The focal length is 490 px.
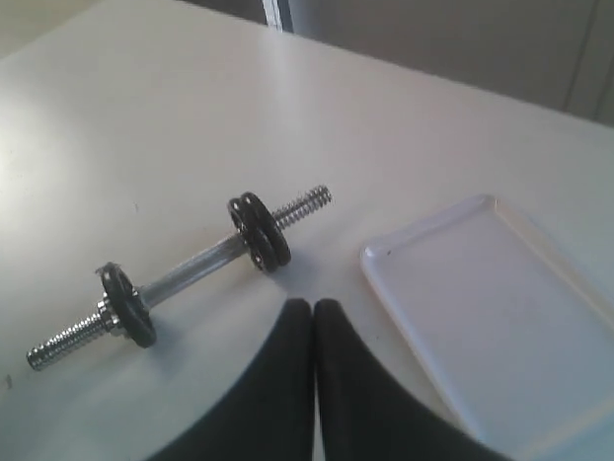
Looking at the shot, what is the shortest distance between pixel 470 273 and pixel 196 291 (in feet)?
0.999

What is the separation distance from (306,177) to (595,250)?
0.346 m

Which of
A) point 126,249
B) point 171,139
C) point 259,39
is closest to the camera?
point 126,249

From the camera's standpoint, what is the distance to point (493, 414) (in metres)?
0.430

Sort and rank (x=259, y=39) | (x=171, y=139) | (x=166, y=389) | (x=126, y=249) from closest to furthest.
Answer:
1. (x=166, y=389)
2. (x=126, y=249)
3. (x=171, y=139)
4. (x=259, y=39)

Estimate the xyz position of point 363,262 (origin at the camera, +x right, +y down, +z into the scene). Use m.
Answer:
(0.063, 0.035, 0.540)

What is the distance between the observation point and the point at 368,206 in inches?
23.85

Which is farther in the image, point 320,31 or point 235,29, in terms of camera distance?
point 320,31

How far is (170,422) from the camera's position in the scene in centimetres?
47.7

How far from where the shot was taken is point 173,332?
0.539m

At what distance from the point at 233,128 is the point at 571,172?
1.535 feet

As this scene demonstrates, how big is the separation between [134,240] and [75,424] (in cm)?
22.9

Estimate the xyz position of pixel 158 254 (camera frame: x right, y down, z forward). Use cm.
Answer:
(-18.7, 3.0, 61.3)

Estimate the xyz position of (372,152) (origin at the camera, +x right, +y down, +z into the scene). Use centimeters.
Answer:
(9.0, -10.7, 66.3)

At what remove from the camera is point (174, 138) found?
2.485 feet

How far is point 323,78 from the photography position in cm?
79.2

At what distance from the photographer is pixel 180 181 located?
2.272 ft

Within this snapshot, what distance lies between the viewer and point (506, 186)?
0.586 metres

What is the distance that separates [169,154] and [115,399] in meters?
0.369

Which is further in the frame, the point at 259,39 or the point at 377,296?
the point at 259,39

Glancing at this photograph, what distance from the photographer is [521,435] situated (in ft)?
1.370

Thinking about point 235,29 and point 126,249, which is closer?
point 126,249

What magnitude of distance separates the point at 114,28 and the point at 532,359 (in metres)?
1.016
